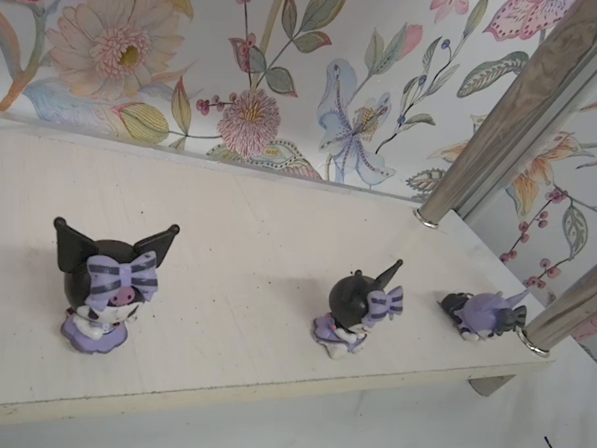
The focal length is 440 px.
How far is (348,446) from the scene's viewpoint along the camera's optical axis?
32.4 cm

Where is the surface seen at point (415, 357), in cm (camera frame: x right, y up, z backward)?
(7.9, -9.0, -33.2)

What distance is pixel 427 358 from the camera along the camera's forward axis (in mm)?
338

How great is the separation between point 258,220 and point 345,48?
0.334 m

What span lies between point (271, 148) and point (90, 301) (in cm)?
50.0

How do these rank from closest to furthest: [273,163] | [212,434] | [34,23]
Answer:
[212,434], [34,23], [273,163]

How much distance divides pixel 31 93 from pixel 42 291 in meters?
0.326

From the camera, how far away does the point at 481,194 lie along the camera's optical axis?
876 millimetres

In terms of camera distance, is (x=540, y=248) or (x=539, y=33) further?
(x=540, y=248)

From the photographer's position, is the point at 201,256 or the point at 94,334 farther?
the point at 201,256

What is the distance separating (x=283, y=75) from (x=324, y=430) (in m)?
0.413

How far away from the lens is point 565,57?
0.461 meters

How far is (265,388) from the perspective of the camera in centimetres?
23.9

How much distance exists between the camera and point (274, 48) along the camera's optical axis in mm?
562

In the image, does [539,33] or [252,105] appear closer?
[252,105]

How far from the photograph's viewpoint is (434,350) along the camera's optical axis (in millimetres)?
351

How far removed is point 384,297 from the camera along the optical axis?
0.870ft

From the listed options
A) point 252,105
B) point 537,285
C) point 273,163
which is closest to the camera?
point 252,105

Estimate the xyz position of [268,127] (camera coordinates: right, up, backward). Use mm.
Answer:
(-47, 120, -621)

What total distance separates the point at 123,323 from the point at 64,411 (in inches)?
1.80

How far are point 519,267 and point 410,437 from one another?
0.538 meters

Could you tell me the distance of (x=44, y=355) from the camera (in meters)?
0.177

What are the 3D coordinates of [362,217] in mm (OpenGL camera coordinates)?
(57, 4, -463)
